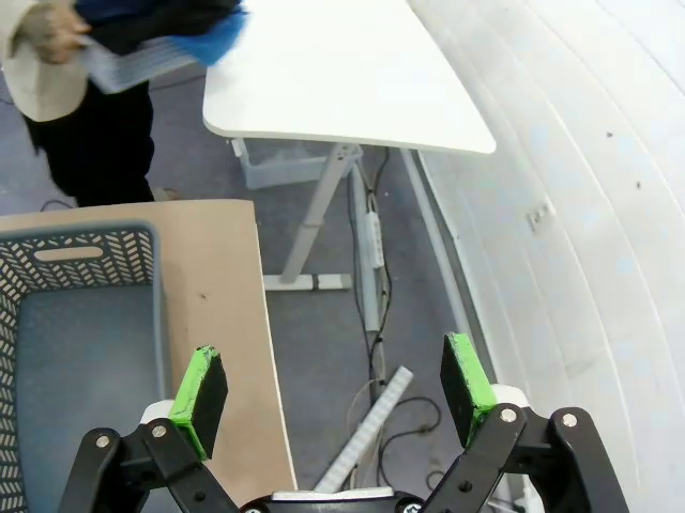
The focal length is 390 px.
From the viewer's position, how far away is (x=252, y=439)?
15.15 inches

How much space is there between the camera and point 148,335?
39.9 centimetres

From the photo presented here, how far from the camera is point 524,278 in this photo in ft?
4.333

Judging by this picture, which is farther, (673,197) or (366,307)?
(366,307)

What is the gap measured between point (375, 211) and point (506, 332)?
2.550 ft

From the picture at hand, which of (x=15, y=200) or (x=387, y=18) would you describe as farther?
(x=15, y=200)

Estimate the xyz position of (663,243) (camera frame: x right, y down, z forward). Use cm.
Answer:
(85.3, -6.2, 79.1)

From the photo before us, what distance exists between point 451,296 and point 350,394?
0.621 metres

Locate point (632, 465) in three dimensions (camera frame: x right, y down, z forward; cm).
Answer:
(86.6, 59.8, 82.7)

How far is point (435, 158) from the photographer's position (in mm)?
1827

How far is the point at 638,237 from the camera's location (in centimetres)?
86.9

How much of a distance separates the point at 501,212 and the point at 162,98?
5.572ft

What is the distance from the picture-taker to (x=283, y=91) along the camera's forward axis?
0.663 metres

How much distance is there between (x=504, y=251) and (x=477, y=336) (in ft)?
1.226

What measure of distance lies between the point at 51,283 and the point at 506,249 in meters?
1.420

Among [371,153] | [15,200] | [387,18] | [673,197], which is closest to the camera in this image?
[673,197]

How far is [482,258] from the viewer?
1.544 meters

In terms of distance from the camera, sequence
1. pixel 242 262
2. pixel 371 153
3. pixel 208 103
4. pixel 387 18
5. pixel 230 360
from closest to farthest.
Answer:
1. pixel 230 360
2. pixel 242 262
3. pixel 208 103
4. pixel 387 18
5. pixel 371 153

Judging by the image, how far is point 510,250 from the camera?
1.390 metres

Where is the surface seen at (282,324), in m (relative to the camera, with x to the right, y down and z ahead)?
(-0.221, 0.210, 1.395)

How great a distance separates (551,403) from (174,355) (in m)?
1.266

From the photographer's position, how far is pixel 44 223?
0.416 m

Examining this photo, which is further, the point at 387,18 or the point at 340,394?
the point at 340,394
